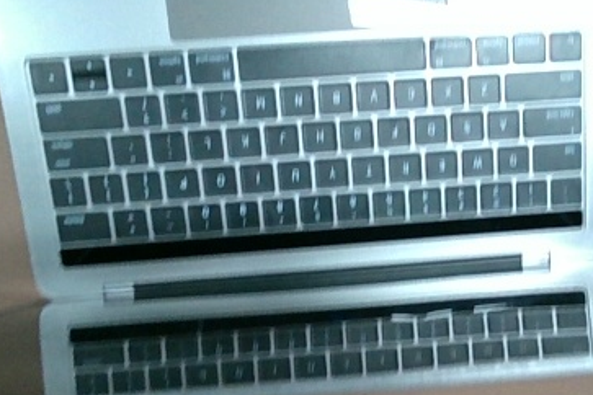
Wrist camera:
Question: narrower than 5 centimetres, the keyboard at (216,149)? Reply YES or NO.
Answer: NO

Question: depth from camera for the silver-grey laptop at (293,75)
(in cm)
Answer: 31 centimetres

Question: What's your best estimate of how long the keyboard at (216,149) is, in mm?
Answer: 272 millimetres

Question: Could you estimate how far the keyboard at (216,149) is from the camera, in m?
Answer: 0.32 metres

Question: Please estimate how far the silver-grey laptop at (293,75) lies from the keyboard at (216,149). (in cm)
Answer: 5 centimetres

